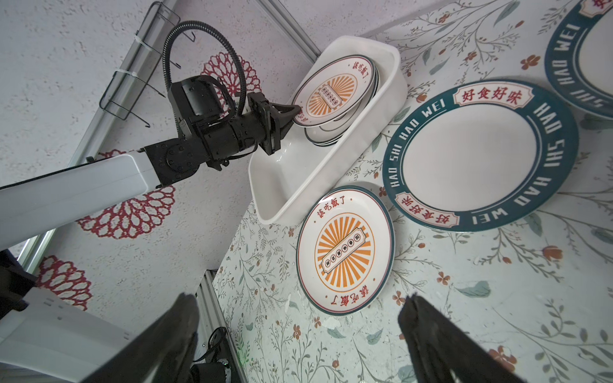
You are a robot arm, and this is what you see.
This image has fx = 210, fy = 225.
pointing at the lettered plate at pixel (480, 157): required horizontal and vertical move
Answer:
Right: 201 millimeters; up: 6 millimeters
Using the camera on the wrist, should the hand be nudged up or down to point right at the thin-ringed plate at pixel (335, 88)?
Answer:
Up
Which direction, left or right, aligns the end effector with the thin-ringed plate at pixel (335, 88)?
Answer:
Right
Would a 70 millimeters advance of the TCP along its approach vector fall short of the lettered plate at pixel (480, 157)? Yes or no?
Answer:
Yes
Advance the TCP 800 millimeters along its approach direction: would it remain short of the thin-ringed plate at pixel (335, 88)? Yes or no?
Answer:
No
